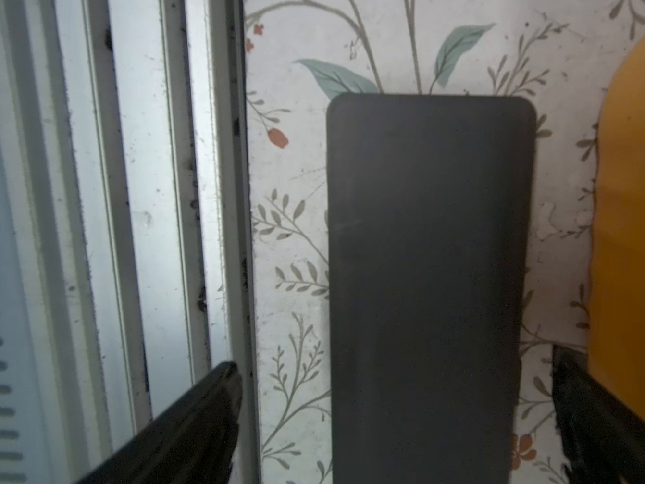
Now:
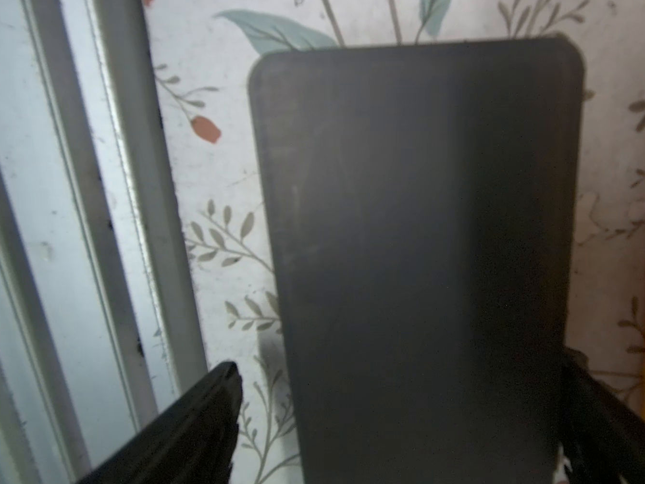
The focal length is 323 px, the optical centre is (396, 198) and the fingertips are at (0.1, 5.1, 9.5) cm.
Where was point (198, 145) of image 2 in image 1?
[270, 149]
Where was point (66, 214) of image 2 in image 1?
[166, 192]
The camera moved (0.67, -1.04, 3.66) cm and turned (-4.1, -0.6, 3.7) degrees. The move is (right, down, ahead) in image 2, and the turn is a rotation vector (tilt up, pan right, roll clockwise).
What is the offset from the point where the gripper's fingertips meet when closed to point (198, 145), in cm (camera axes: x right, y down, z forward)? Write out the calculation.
Match in image 1: (270, 149)
Lens distortion: small
Corrected for the turn = (270, 149) rotated by (4.1, 0.6, -3.7) degrees = (269, 134)
Parallax in x = 269 − 198 = 71 px
Pixels from centre = 269 − 396 = -127 px
Depth = (focal length × move right − pixels from centre × move ahead) / parallax = (323 × 0.67 − (-127) × 3.66) / 71 = (216.41 − (-464.82)) / 71 = 681.23 / 71 = 9.6 cm
Right of the camera = (x − centre x) × depth / focal length = (198 − 396) × 9.6 / 323 = -5.9 cm
Down from the camera = (y − centre y) × depth / focal length = (145 − 198) × 9.6 / 323 = -1.6 cm
Offset = (right, down, depth) − fingertips = (-5.9, -1.6, 9.6) − (0.1, 5.1, 9.5) = (-6.0, -6.7, 0.1) cm
Between the fingers? no
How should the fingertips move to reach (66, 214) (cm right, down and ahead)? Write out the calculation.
Match in image 1: (166, 192)
Lens distortion: small
Corrected for the turn = (166, 192) rotated by (4.1, 0.6, -3.7) degrees = (170, 184)
Parallax in x = 170 − 66 = 104 px
Pixels from centre = 170 − 396 = -226 px
Depth = (focal length × move right − pixels from centre × move ahead) / parallax = (323 × 0.67 − (-226) × 3.66) / 104 = (216.41 − (-827.16)) / 104 = 1043.57 / 104 = 10.0 cm
Right of the camera = (x − centre x) × depth / focal length = (66 − 396) × 10.0 / 323 = -10.2 cm
Down from the camera = (y − centre y) × depth / focal length = (214 − 198) × 10.0 / 323 = 0.5 cm
Offset = (right, down, depth) − fingertips = (-10.2, 0.5, 10.0) − (0.1, 5.1, 9.5) = (-10.3, -4.6, 0.5) cm
Between the fingers? no
